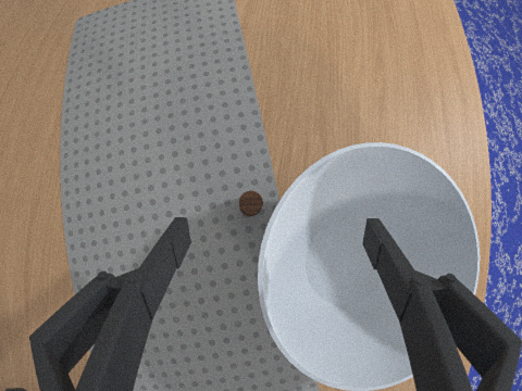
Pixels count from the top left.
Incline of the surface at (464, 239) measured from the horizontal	84°
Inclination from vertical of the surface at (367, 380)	5°
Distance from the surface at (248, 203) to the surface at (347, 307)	12.6cm
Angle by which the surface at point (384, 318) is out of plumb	42°
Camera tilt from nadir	10°
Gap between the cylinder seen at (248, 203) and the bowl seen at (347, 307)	2.5cm
